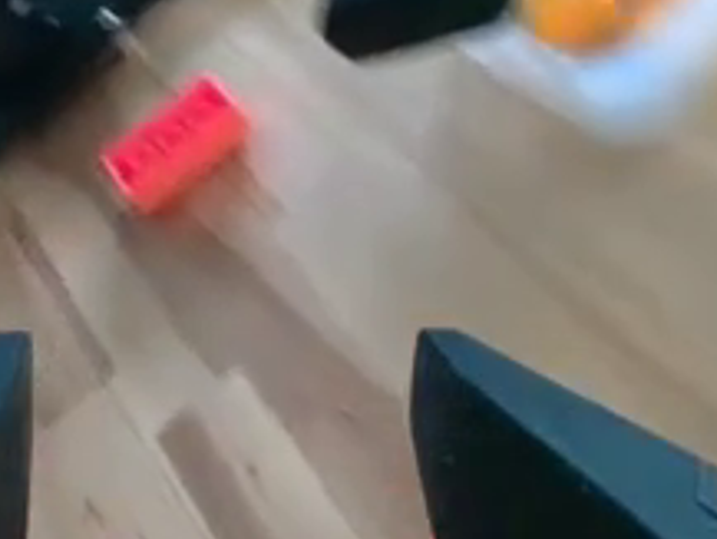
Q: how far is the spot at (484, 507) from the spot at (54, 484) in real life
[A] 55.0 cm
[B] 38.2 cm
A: [B]
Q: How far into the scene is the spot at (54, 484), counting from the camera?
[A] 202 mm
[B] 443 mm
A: [B]
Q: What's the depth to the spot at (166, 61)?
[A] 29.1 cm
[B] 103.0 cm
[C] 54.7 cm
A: [C]
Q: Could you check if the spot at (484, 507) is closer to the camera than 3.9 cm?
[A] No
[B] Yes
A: [A]
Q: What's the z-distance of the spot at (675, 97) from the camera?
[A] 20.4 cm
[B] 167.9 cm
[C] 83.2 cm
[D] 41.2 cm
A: [D]
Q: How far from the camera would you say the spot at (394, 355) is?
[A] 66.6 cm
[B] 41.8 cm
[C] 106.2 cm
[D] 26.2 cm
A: [B]
